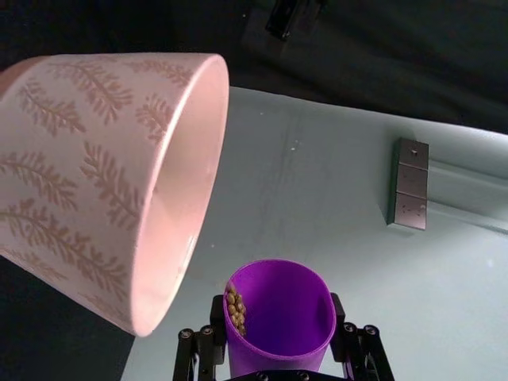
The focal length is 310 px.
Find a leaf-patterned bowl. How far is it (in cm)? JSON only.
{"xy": [96, 182], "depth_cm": 9.1}
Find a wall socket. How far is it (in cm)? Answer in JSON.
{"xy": [409, 185], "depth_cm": 85.3}
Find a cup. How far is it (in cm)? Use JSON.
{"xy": [278, 318], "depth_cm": 16.3}
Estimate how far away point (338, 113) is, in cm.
94.0
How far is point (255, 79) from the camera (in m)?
0.833
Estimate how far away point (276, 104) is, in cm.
93.1
